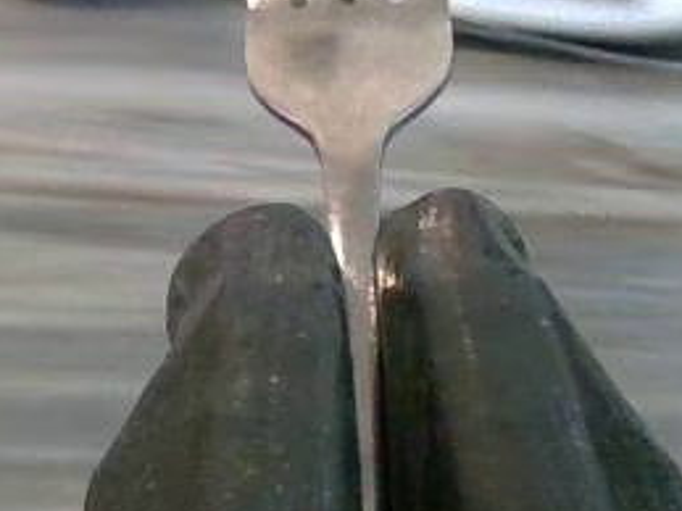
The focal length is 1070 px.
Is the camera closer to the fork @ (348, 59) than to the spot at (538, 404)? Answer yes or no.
No.

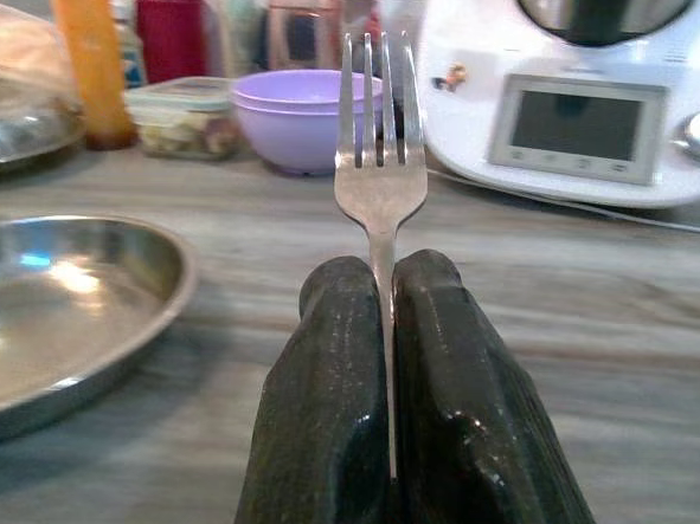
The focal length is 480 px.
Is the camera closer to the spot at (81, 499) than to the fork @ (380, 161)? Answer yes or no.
No.

